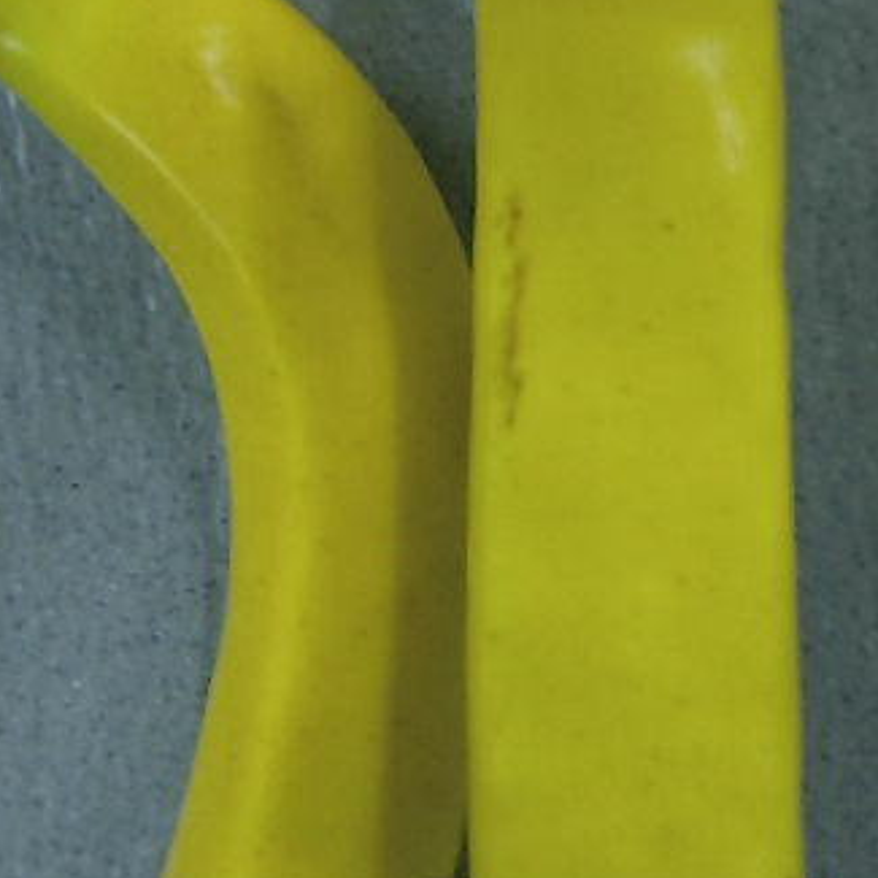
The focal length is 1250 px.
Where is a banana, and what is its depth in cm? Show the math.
Position in the image: (633, 590)
Endpoints: (477, 270), (782, 265)
Span in the image = √((782 - 477)² + (270 - 265)²) = 305 px
Physical span ≈ 3.2 cm
Depth = focal length × physical span / span in the image = 1250 × 3.2 / 305 = 13.1 cm
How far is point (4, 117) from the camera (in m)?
0.197
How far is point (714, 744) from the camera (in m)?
0.125
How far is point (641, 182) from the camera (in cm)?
13.0
